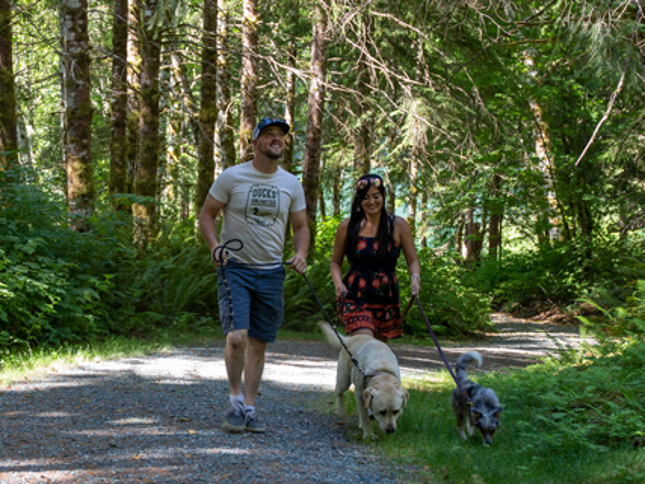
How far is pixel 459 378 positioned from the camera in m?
5.62

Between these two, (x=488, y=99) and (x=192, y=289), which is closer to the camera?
(x=192, y=289)

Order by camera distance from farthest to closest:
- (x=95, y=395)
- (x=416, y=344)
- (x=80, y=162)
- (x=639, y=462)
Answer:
(x=416, y=344), (x=80, y=162), (x=95, y=395), (x=639, y=462)

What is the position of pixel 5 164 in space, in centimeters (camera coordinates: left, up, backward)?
(477, 118, -1069)

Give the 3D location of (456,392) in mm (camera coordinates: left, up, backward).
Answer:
(-932, -1074, -5615)

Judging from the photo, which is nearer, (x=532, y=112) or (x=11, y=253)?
(x=11, y=253)

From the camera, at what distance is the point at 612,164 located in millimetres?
22453

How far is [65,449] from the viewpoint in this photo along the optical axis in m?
4.56

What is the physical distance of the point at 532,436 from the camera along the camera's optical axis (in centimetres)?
547

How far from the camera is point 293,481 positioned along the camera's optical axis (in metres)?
4.29

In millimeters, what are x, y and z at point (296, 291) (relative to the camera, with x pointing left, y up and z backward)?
(523, -951, -14633)

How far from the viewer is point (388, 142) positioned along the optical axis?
69.9 ft

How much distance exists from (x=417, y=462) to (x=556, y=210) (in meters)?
17.9

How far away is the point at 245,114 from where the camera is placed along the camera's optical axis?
50.8 feet

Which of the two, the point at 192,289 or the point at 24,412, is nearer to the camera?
the point at 24,412

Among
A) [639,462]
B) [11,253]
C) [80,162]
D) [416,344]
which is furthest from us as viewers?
[416,344]

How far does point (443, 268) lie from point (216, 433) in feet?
41.2

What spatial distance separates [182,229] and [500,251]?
13.8 m

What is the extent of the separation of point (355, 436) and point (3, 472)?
8.51ft

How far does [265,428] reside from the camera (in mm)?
5589

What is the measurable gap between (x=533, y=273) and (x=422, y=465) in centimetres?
1743

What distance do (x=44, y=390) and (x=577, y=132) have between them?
1919 cm

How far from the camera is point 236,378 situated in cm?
542
